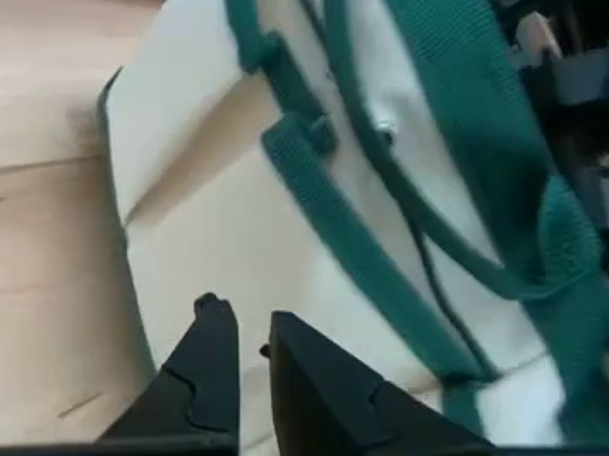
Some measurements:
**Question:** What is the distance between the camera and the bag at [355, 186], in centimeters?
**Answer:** around 13.7 cm

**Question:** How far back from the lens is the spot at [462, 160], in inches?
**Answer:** around 5.2 in

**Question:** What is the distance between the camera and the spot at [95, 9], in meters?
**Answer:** around 0.266 m

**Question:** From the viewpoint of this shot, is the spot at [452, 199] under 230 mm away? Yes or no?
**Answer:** yes

